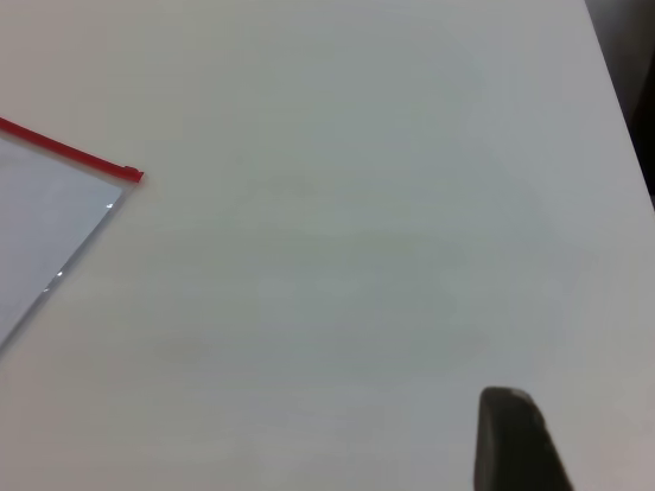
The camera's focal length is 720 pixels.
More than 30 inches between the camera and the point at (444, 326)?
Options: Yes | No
No
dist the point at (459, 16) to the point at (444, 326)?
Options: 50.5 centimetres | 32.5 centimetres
32.5 centimetres
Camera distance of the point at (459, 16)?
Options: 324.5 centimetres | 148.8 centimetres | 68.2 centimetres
68.2 centimetres
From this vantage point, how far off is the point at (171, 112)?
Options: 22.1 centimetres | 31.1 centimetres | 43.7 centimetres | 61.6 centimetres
61.6 centimetres
